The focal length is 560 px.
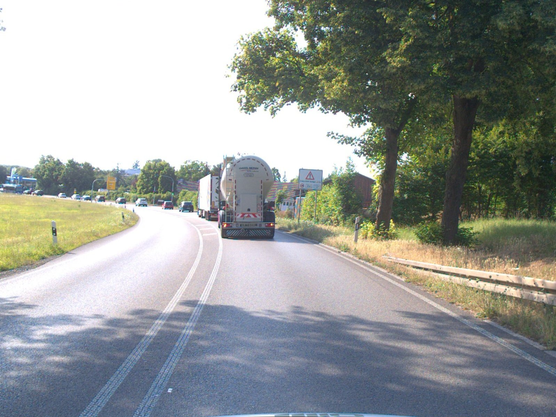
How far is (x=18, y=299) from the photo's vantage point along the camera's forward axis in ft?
30.6

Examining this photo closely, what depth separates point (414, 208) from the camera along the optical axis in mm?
32359

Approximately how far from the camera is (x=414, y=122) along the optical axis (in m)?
20.4

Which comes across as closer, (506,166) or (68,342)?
(68,342)

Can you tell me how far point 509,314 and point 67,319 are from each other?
6048 mm

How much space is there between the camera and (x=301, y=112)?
23.0m

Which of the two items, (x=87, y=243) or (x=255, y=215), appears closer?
(x=87, y=243)

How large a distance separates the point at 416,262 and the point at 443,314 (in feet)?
17.1

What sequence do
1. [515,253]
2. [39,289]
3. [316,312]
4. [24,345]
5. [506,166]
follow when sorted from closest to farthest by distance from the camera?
[24,345] < [316,312] < [39,289] < [515,253] < [506,166]

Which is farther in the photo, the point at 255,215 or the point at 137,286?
the point at 255,215

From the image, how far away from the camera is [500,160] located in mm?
29921

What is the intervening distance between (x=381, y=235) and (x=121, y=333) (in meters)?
15.1

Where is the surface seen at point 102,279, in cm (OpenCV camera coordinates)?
(-365, 140, 1173)

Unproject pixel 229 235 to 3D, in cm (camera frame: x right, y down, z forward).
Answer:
(-219, 116, 2569)

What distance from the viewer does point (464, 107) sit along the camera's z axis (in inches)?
662

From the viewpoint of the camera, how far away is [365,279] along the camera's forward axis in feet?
39.3

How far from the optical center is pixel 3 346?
6170mm

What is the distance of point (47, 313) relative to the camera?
7.97 meters

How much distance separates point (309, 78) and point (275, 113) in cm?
551

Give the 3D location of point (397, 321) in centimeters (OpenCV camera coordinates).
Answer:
(163, 147, 762)

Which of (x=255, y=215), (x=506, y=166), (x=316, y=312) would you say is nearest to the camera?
(x=316, y=312)

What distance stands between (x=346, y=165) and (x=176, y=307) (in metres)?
27.4

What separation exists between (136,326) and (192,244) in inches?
585
